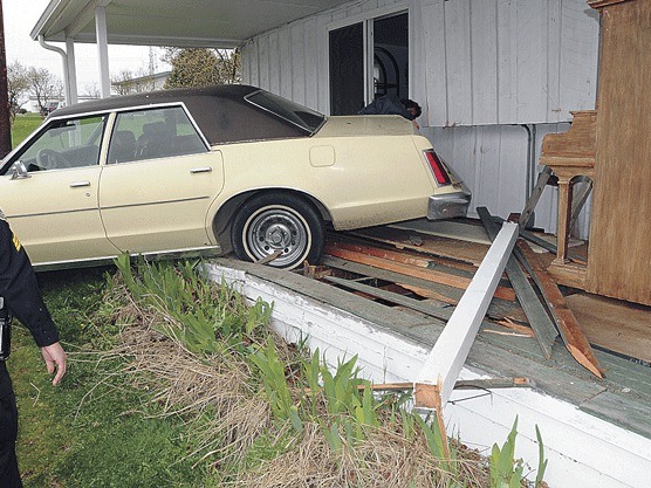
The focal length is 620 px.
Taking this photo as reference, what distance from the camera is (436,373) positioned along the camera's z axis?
2.28 meters

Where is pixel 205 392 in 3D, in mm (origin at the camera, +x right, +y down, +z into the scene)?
(-684, 846, 3543)

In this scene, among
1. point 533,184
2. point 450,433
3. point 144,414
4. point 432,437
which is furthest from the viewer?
point 533,184

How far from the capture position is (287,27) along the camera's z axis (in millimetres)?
9057

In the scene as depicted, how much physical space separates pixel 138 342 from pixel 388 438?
7.65 ft

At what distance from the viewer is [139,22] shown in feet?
30.3

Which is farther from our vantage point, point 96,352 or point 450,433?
point 96,352

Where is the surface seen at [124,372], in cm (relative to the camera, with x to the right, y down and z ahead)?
(-129, 83, 400)

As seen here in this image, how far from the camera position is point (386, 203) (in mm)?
4576

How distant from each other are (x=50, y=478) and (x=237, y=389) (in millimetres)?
1010

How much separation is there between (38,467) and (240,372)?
1.13 metres

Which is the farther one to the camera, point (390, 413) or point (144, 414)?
point (144, 414)

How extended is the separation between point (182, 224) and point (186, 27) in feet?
19.8

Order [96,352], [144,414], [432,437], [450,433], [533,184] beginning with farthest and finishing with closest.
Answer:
[533,184], [96,352], [144,414], [450,433], [432,437]

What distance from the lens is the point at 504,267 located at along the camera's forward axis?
363cm

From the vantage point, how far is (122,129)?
4.83 metres

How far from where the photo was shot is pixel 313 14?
8.32m

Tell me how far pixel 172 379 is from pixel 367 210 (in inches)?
71.8

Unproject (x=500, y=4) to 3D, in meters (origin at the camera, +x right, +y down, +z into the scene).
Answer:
(1.54, -2.11, 5.51)

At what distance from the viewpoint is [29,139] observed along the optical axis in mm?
4845

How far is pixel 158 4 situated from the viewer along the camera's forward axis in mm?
7859

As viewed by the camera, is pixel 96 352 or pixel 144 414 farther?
pixel 96 352

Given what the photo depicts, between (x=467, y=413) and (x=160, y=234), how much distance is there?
2.88 metres
